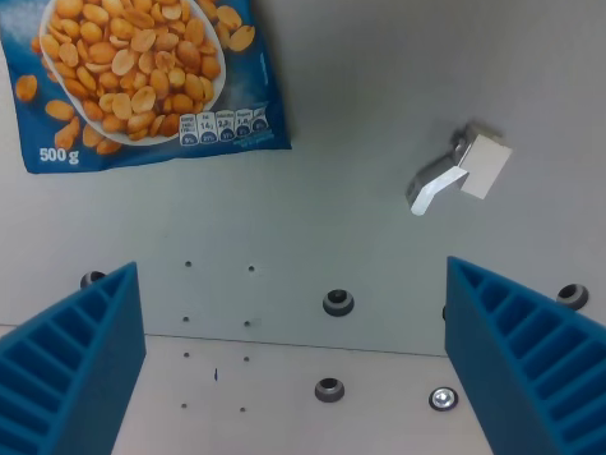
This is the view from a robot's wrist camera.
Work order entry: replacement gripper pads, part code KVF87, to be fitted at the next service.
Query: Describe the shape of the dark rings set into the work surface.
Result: They are round, with a circular opening in the middle.
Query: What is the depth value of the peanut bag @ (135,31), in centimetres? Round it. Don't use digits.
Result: thirty-six centimetres
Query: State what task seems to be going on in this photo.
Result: A gripper with its jaws open is held over a table with a few items on it, perhaps about to pick one up.
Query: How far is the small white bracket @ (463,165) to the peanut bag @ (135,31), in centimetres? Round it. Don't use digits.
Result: eighteen centimetres
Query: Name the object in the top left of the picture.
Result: A blue bag of peanuts
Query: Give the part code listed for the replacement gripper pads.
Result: KVF87
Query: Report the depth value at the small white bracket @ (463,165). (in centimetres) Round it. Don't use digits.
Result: forty centimetres
